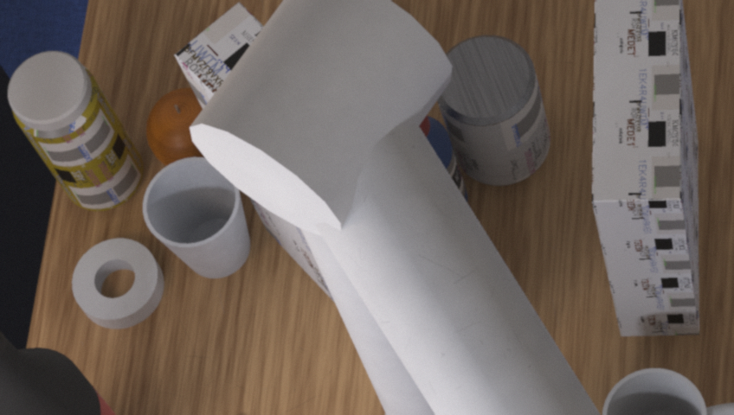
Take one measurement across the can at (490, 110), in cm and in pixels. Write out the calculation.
Actual span ≈ 7.2 cm
Edges: (444, 122), (541, 98)
Span in the image = √((541 - 444)² + (122 - 98)²) = 100 px
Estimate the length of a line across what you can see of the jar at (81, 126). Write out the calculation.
Actual span ≈ 6.3 cm
Edges: (40, 154), (111, 107)
Span in the image = √((111 - 40)² + (154 - 107)²) = 85 px
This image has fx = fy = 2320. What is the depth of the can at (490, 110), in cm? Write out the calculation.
Depth = focal length · actual span / span in the image = 2320 · 7.2 / 100 = 167.0 cm
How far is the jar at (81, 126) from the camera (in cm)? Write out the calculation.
Depth = focal length · actual span / span in the image = 2320 · 6.3 / 85 = 172.0 cm
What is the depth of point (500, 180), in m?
1.741
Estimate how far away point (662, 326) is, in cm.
166.5
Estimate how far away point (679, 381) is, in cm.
158.6
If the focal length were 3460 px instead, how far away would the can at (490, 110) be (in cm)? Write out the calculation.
Depth = focal length · actual span / span in the image = 3460 · 7.2 / 100 = 249.1 cm
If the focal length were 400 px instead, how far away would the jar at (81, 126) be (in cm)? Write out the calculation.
Depth = focal length · actual span / span in the image = 400 · 6.3 / 85 = 29.6 cm
